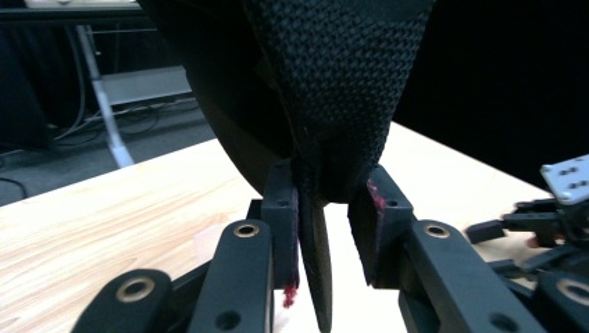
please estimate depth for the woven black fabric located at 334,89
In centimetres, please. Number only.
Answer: 6.5
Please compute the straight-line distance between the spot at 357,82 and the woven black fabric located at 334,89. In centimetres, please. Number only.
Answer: 0.5
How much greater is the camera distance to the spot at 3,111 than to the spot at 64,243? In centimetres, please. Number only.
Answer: 100.9
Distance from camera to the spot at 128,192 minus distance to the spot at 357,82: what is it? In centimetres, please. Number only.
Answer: 33.8
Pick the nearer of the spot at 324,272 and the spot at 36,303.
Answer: spot at 324,272
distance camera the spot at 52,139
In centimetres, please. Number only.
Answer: 148.8
